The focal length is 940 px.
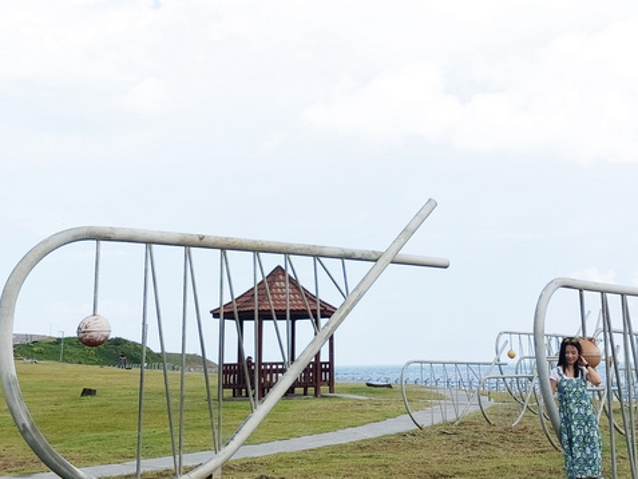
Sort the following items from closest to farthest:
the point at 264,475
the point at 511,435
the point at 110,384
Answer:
the point at 264,475, the point at 511,435, the point at 110,384

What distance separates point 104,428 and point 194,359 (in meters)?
32.1

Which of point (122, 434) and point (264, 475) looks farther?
point (122, 434)

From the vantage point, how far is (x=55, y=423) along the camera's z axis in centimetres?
1453

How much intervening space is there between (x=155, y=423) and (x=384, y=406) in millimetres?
4603

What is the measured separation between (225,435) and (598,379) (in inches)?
295

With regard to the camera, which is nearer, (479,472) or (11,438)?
(479,472)

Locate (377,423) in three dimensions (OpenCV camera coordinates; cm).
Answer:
(90, 280, 1436)

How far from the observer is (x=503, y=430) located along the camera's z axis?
1297 centimetres

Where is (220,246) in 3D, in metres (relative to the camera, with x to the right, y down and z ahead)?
(-0.79, 0.06, 7.62)

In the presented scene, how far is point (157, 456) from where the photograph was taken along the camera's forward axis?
10.4 metres

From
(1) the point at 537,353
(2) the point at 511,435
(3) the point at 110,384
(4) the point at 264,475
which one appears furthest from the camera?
(3) the point at 110,384

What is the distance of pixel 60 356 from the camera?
1674 inches

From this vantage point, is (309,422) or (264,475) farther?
(309,422)

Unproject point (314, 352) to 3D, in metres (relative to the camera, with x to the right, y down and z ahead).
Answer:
(-0.03, 1.00, 8.34)

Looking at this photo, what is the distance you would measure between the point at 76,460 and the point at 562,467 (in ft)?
16.2

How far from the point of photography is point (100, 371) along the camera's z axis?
30.4 m

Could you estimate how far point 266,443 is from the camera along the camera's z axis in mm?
11373

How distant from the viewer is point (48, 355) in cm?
4524

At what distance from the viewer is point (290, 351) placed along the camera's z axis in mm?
20472

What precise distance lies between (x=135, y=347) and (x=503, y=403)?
3042 cm

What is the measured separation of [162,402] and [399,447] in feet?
30.5

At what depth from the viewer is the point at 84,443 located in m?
11.6
